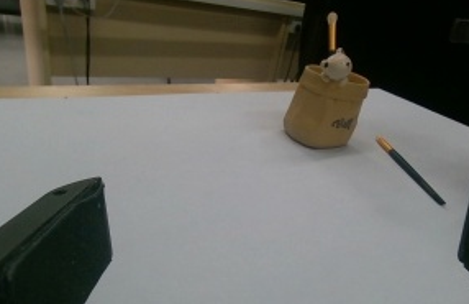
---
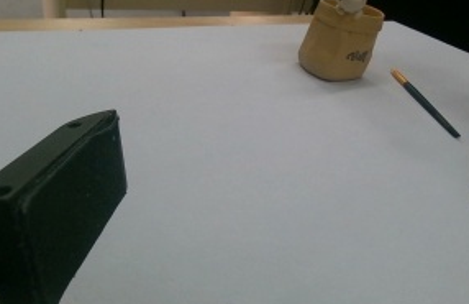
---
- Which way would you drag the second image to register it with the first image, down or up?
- down
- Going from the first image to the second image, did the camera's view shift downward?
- yes
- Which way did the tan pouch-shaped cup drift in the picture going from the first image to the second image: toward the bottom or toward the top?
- toward the top
